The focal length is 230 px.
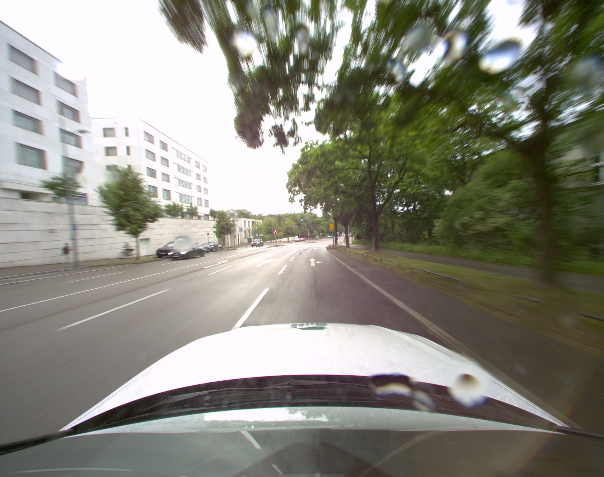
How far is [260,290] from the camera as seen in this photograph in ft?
22.7

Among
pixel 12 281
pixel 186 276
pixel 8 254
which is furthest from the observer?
pixel 8 254

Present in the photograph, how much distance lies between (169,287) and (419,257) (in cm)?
1337

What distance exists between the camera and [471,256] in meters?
12.4

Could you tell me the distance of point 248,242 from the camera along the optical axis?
6228 centimetres

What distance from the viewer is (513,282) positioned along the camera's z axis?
16.8 feet

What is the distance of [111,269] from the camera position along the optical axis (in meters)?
16.0

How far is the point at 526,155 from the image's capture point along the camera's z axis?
468cm

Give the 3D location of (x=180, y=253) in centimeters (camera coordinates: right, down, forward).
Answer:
(-1188, 147, 2125)

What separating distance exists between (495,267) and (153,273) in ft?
52.0

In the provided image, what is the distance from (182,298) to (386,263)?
9061mm

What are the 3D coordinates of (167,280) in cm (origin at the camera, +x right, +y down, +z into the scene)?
(-566, 176, 920)

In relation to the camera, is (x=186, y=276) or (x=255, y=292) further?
(x=186, y=276)

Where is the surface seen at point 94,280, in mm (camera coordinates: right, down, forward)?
(-10028, 2002, 10697)

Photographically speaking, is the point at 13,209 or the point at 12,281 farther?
the point at 13,209

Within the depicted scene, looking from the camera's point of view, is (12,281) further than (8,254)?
No

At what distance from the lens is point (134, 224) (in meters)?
19.8

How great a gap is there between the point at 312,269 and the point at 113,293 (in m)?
7.71

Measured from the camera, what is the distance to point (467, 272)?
7272mm

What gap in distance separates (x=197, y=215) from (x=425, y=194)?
40.2 metres

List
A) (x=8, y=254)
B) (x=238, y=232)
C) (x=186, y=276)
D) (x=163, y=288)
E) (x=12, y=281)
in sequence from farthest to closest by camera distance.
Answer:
(x=238, y=232) → (x=8, y=254) → (x=12, y=281) → (x=186, y=276) → (x=163, y=288)

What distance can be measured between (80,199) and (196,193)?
108ft

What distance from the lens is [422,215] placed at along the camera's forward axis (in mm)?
23938
